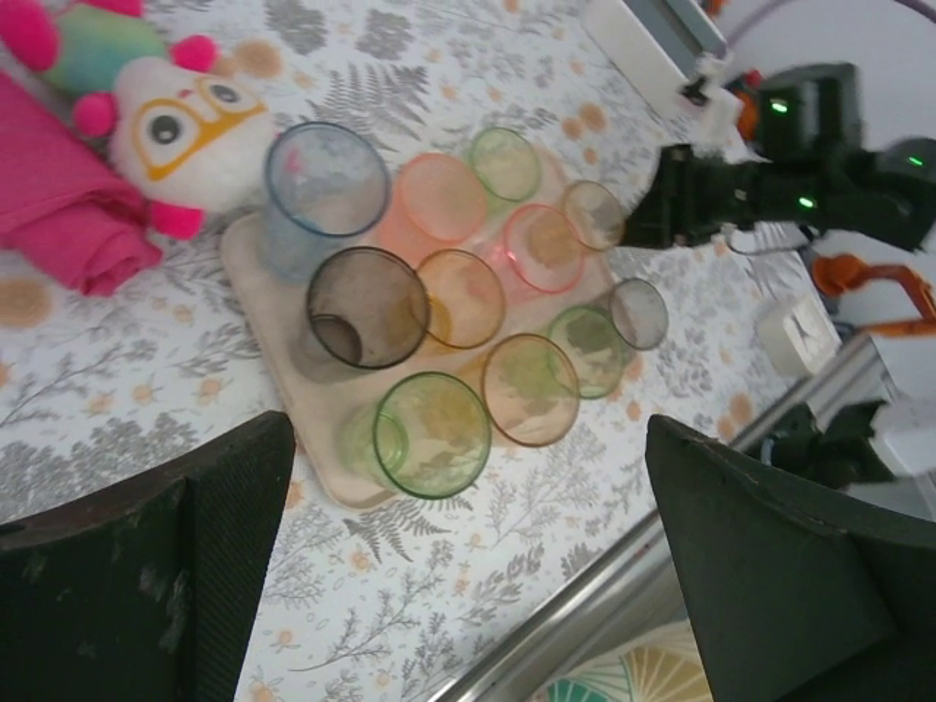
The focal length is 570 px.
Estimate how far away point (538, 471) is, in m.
0.566
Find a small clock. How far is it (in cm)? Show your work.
Position in the image: (800, 340)
Edge pixels: (780, 303), (817, 371)
Span in pixels = √((817 − 780)² + (371 − 303)²) = 77 px
True span ≈ 9.9 cm
Distance from the camera = focal length × true span / span in pixels = 570 × 9.9 / 77 = 73.3 cm
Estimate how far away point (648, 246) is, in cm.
59.6
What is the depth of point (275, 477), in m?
0.135
